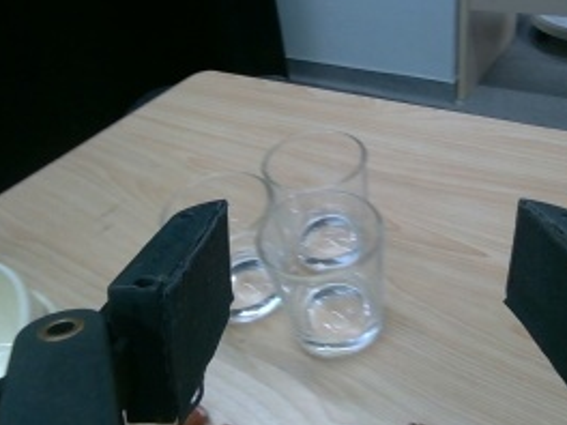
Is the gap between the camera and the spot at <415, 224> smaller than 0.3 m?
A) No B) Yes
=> A
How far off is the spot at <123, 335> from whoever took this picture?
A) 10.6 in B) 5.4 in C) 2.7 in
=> C
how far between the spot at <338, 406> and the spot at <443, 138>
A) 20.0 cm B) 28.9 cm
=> B
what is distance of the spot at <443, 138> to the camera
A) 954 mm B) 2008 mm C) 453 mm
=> C
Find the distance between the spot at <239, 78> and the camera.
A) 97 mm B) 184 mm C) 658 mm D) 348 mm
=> C
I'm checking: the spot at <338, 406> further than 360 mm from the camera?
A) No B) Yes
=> A
